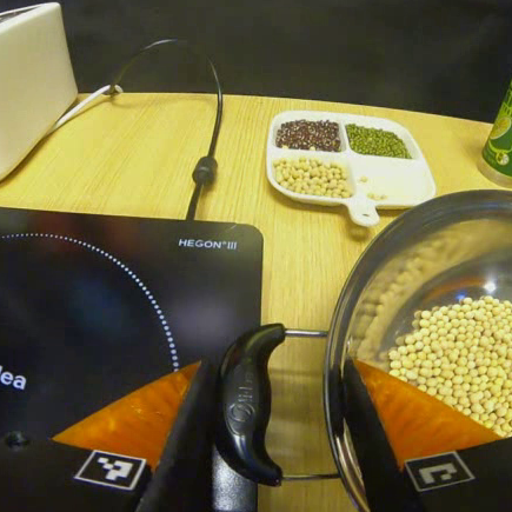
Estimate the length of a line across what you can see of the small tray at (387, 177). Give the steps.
True size ~ 14.8 cm
Edge pixels: (266, 158), (433, 179)
Size in pixels = sqrt((433 - 266)**2 + (179 - 158)**2) = 168 px
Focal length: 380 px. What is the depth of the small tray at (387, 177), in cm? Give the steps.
Distance = focal length * true size / size in pixels = 380 * 14.8 / 168 = 33.5 cm
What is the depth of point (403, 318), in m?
0.203
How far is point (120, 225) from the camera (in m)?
0.216
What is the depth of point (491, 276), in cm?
22.6
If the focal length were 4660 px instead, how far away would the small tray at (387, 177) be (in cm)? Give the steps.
Distance = focal length * true size / size in pixels = 4660 * 14.8 / 168 = 410.5 cm
